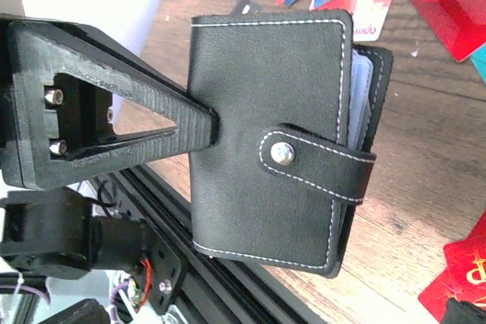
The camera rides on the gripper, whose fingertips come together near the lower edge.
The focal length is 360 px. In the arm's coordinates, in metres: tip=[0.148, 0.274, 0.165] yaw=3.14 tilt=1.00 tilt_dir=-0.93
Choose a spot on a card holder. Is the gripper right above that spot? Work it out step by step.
Card holder: pixel (278, 184)
Going straight down, the gripper lands at: (460, 313)
Error right in the picture ≈ -0.028 m
Error up in the picture ≈ 0.053 m
Picture right, in the arm's axes = (cos(yaw), sin(yaw)) = (cos(3.14), sin(3.14)) = (-1.000, 0.002)
Picture up, in the arm's axes = (-sin(yaw), cos(yaw)) = (-0.002, -1.000)
Move = error right × picture right + error up × picture up = -0.028 × (-1.000, 0.002) + 0.053 × (-0.002, -1.000) = (0.028, -0.053) m
New position = tip + move = (0.148, 0.274) + (0.028, -0.053) = (0.176, 0.221) m
Distance to move = √(0.028² + (-0.053)²) = 0.060 m
Lined up (within 0.02 m)? 0.060 ≥ 0.02, so no
